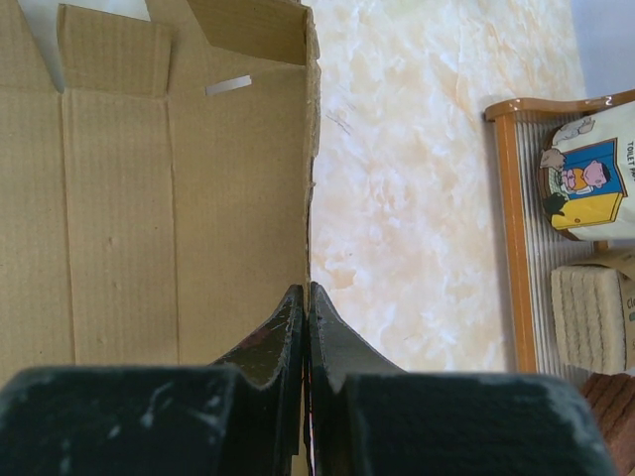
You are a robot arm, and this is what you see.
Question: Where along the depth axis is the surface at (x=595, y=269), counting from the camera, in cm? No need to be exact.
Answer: 37

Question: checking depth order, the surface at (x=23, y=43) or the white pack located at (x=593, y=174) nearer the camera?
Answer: surface at (x=23, y=43)

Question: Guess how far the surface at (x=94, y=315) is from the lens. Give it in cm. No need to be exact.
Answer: 19

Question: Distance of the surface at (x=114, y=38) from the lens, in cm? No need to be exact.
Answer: 19

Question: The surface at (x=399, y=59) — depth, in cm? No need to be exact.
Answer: 32

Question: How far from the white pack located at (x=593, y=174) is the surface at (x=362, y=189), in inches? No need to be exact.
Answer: 8

